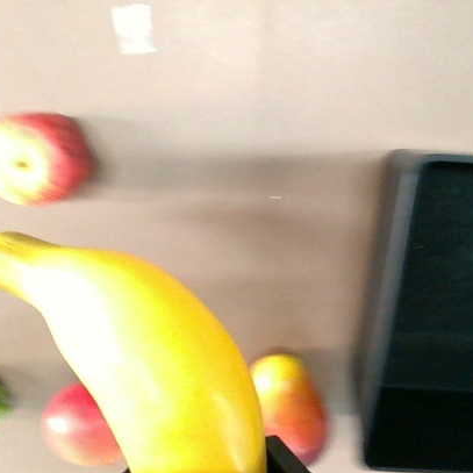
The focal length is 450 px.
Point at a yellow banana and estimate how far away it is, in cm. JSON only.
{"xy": [165, 372], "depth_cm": 11.0}
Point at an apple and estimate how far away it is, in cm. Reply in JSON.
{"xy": [33, 157], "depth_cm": 30.2}
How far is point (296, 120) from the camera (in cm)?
34.4
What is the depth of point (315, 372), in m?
0.437
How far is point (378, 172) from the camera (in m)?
0.358
